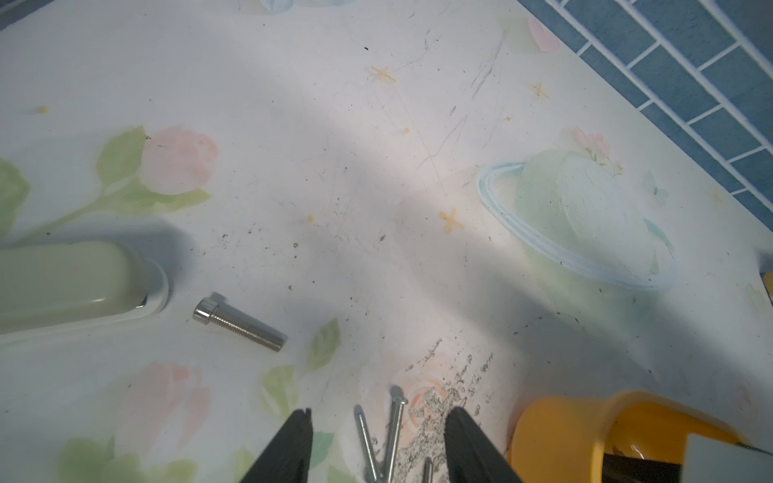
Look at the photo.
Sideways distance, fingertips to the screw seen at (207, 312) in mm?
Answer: left: 89mm
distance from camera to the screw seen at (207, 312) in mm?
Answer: 142mm
